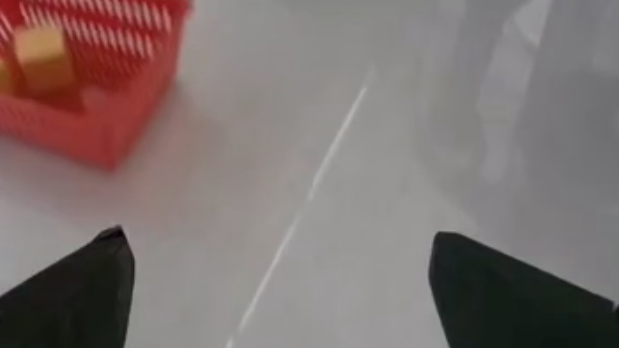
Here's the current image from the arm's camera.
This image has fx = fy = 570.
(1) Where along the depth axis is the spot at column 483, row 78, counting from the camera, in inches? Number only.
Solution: 15.7
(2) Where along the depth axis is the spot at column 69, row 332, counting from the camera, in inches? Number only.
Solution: 2.8
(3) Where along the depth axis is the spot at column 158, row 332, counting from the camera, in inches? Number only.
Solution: 11.0
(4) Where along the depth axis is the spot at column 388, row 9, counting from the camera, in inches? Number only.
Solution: 17.1
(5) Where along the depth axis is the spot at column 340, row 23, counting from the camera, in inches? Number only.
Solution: 16.5
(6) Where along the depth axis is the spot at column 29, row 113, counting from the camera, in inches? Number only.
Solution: 11.6
